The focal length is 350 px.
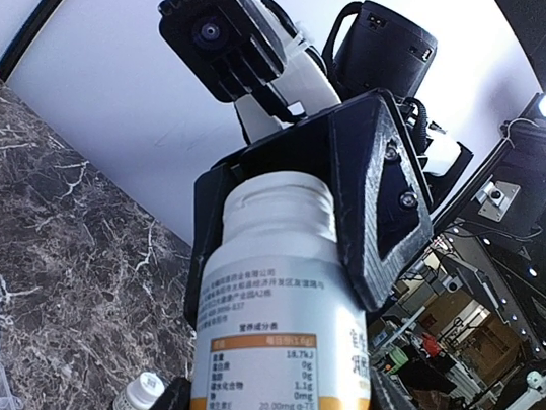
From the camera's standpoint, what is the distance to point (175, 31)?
0.123 metres

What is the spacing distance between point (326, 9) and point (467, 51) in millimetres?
356

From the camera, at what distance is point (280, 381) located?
6.7cm

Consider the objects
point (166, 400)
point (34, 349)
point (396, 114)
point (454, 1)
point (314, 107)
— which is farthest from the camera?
point (454, 1)

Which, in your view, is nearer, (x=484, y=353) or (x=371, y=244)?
(x=371, y=244)

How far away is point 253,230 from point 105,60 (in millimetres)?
684

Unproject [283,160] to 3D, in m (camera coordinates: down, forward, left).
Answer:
(-0.019, 0.152, -0.004)

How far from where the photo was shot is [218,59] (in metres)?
0.131

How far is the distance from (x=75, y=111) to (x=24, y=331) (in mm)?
531

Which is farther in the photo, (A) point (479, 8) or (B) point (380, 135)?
(A) point (479, 8)

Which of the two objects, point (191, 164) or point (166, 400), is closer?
point (166, 400)

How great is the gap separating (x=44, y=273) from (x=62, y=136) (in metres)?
0.440

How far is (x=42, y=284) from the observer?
298 mm

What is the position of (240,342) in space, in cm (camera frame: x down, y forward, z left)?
(3.1, 7.4, 0.7)

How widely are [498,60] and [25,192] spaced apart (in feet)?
3.304

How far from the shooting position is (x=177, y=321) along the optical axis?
444 millimetres

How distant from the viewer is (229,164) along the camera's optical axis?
16.3 cm

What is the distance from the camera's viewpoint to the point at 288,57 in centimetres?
15.0

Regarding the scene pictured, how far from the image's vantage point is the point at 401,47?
7.29 inches

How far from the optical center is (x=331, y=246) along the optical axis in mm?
93

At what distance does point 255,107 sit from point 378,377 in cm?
12.8

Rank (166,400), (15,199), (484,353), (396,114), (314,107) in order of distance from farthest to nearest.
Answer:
(484,353), (15,199), (314,107), (396,114), (166,400)

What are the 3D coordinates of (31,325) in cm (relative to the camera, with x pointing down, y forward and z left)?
(10.9, 25.1, 22.0)
